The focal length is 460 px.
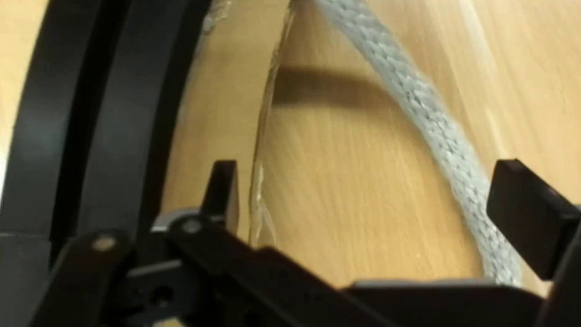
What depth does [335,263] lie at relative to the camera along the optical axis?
24.5 centimetres

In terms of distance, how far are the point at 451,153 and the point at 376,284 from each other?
0.15m

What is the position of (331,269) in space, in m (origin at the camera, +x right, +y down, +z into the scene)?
(0.022, 0.057, 0.245)

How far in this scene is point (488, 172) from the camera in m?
0.23

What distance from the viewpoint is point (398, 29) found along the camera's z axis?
257 millimetres

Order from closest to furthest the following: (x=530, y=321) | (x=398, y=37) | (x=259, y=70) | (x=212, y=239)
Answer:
(x=530, y=321)
(x=212, y=239)
(x=259, y=70)
(x=398, y=37)

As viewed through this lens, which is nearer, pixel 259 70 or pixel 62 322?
pixel 62 322

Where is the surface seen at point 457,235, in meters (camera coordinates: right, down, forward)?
(0.085, 0.037, 0.234)

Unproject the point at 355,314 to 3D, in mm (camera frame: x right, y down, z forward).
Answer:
(11, 25, 76)

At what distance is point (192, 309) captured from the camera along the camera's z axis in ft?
0.38

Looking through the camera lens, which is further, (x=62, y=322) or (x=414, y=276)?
(x=414, y=276)

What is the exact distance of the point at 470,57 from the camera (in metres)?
0.25

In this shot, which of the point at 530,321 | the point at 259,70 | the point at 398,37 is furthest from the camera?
the point at 398,37

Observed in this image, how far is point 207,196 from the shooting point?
0.421 feet

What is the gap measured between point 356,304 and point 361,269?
6.63 inches

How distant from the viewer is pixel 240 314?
96 mm

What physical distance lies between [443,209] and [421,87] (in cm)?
6.4

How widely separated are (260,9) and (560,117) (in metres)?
0.16

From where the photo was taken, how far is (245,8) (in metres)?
0.22

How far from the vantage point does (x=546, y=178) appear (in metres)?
0.23

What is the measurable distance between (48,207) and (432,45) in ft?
0.69

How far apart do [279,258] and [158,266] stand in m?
0.03

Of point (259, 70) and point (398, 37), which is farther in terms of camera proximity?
point (398, 37)
